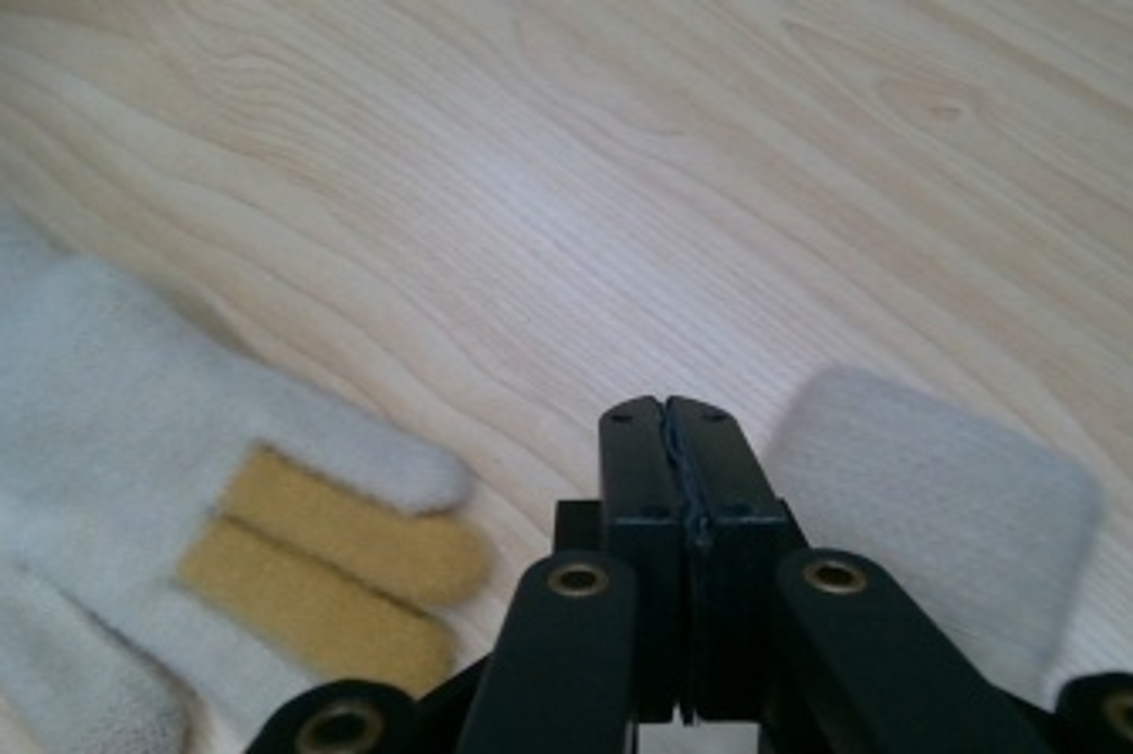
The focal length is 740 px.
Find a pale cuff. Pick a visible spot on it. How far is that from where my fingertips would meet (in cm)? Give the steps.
Where the fingertips would meet: pixel (655, 448), depth ~ 11.2 cm
Pale cuff: pixel (938, 498), depth ~ 18.4 cm
Ahead = object depth - fingertip depth = 18.4 - 11.2 = 7.2 cm
Right of the fingertips ~ 7.7 cm
Down from the fingertips ~ 1.7 cm
Total distance = sqrt(ahead**2 + right**2 + down**2) = sqrt(7.2**2 + 7.7**2 + 1.7**2) = 10.7 cm
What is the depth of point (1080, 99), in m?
0.232
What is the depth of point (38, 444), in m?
0.185
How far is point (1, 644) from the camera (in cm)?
17.7
